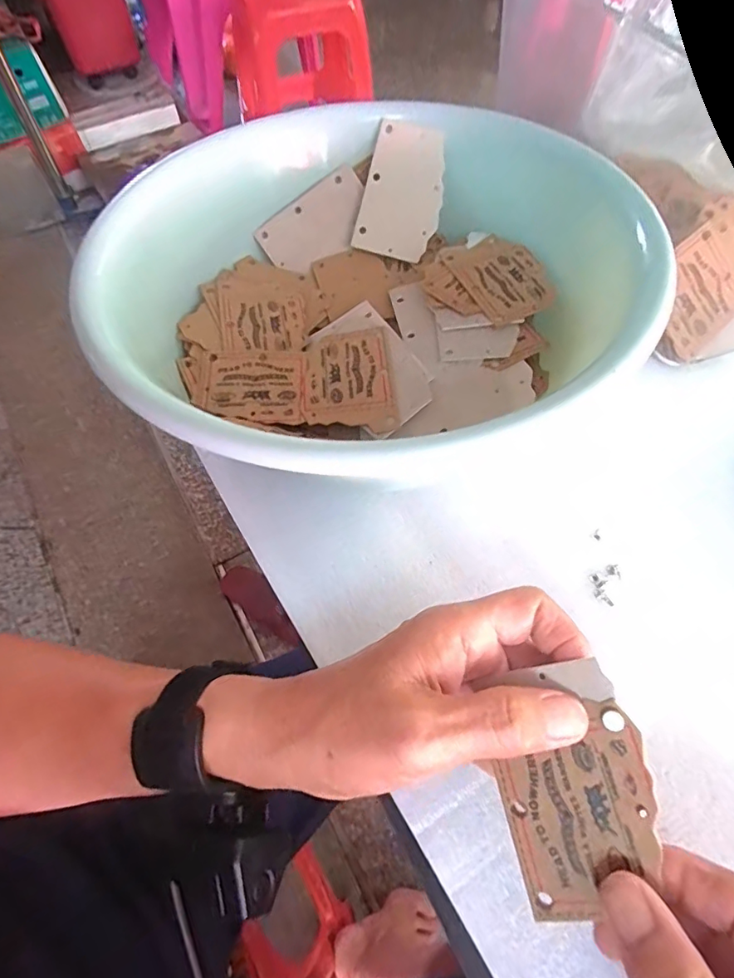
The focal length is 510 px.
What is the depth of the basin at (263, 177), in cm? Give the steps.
Endpoints: (70, 291), (674, 291)
Physical size ≈ 37.3 cm
Apparent size = 674 − 70 = 604 px
Distance = focal length × physical size / apparent size = 510 × 37.3 / 604 = 31.5 cm
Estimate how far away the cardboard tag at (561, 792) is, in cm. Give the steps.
Endpoints: (509, 672), (594, 920)
Physical size ≈ 9.7 cm
Apparent size = √((594 − 509)² + (920 − 672)²) = 262 px
Distance = focal length × physical size / apparent size = 510 × 9.7 / 262 = 18.9 cm
